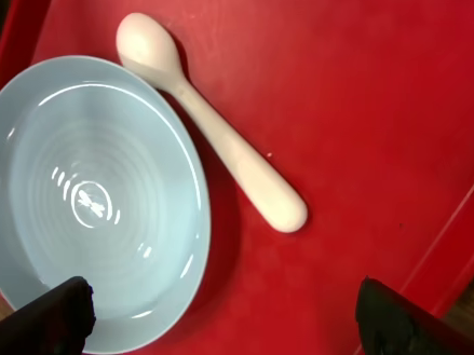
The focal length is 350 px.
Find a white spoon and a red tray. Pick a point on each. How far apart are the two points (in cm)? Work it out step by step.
White spoon: pixel (148, 54), depth ~ 20.0 cm
Red tray: pixel (389, 77), depth ~ 16.9 cm
Offset in the image plane ~ 12.5 cm
Depth offset = 20.0 - 16.9 = 3.1 cm
Distance = sqrt(offset in the image plane**2 + depth offset**2) = sqrt(12.5**2 + 3.1**2) = 12.9 cm
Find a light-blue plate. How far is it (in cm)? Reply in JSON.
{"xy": [89, 188], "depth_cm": 23.4}
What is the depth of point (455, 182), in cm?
16.3
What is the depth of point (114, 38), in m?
0.219
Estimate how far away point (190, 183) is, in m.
0.203
